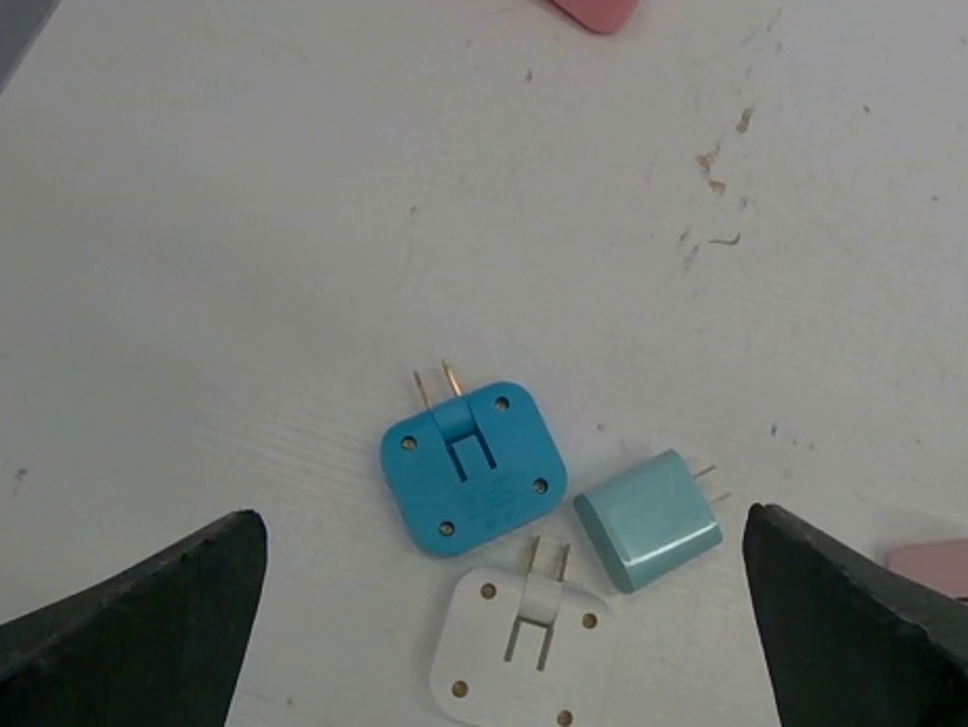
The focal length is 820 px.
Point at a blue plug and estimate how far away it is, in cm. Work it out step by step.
Pixel: (476, 470)
Edges: (390, 485), (541, 418)
Size in pixels = sqrt((541 - 390)^2 + (485 - 418)^2) = 165 px
Actual size ≈ 6.3 cm
Depth = focal length * actual size / size in pixels = 820 * 6.3 / 165 = 31.3 cm
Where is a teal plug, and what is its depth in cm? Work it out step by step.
Pixel: (648, 522)
Edges: (597, 548), (701, 493)
Size in pixels = sqrt((701 - 597)^2 + (548 - 493)^2) = 118 px
Actual size ≈ 4.5 cm
Depth = focal length * actual size / size in pixels = 820 * 4.5 / 118 = 31.3 cm
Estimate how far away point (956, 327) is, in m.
0.386
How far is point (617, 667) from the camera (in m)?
0.317
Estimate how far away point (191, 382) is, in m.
0.319
